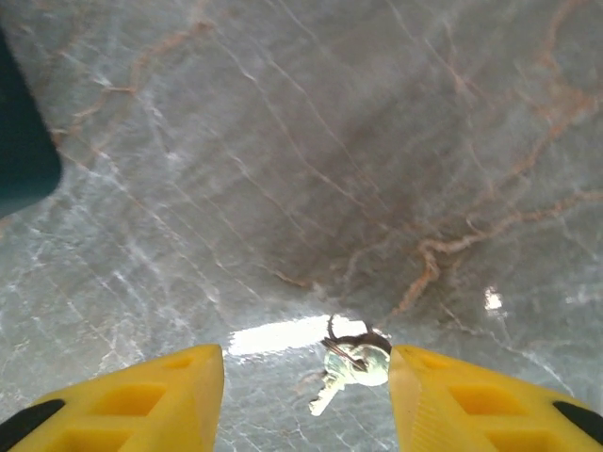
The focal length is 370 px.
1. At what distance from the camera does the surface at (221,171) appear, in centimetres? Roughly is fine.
Roughly 11 centimetres
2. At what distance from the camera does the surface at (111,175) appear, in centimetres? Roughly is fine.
Roughly 12 centimetres
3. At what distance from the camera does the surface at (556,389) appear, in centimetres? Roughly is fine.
Roughly 10 centimetres
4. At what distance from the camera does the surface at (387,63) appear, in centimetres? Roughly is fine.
Roughly 9 centimetres
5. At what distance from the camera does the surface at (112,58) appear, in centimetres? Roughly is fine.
Roughly 11 centimetres
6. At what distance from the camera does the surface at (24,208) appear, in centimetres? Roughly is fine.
Roughly 13 centimetres
